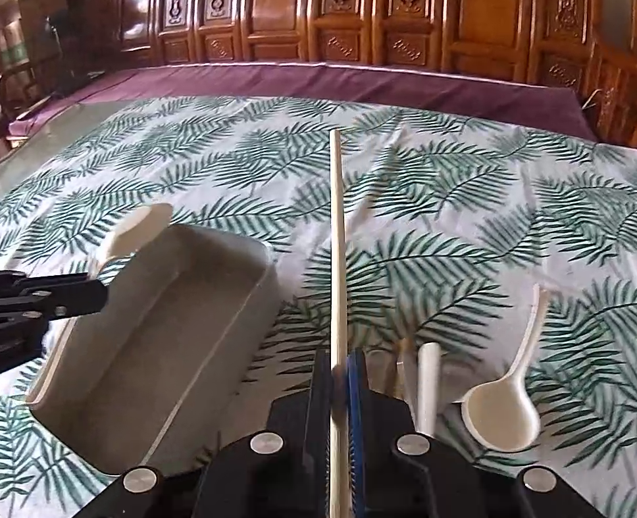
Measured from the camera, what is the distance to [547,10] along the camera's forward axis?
87.3 cm

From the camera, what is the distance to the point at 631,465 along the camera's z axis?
194 mm

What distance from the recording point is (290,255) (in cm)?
38.1

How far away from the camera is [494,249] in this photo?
0.365 meters

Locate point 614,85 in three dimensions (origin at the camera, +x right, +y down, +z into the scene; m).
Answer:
(0.665, -0.401, 0.678)

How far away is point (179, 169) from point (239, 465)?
20.38 inches

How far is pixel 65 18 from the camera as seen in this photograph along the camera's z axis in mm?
1314

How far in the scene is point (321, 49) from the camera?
1219 mm

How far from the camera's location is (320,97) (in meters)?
0.965

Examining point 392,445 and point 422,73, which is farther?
point 422,73

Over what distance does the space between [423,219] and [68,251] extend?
410 millimetres

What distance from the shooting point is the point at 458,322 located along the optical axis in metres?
0.308

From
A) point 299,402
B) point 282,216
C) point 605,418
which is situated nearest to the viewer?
point 299,402

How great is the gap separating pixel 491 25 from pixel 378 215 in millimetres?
958

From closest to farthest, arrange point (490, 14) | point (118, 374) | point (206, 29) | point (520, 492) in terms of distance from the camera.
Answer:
point (520, 492), point (118, 374), point (490, 14), point (206, 29)

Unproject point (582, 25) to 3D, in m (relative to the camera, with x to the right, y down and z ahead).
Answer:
(0.753, -0.685, 0.844)

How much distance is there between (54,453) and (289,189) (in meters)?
0.363

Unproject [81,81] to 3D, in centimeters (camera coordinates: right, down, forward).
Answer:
(-106.8, -79.1, 146.9)

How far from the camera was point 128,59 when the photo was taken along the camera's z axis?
1.533 m

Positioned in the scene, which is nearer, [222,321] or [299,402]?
[299,402]

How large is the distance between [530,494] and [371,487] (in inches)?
1.21

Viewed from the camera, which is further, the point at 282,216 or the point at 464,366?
the point at 282,216

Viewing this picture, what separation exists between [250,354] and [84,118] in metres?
0.797
